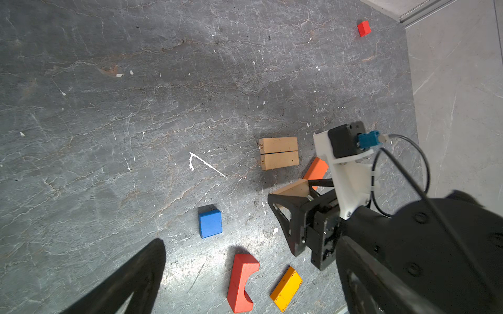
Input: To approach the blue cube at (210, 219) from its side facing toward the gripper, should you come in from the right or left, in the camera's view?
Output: right
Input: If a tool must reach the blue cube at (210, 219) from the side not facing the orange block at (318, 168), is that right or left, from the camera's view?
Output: left
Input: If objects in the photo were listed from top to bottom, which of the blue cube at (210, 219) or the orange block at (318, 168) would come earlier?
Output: the orange block
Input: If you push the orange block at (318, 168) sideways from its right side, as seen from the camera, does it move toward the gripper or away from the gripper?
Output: toward the gripper
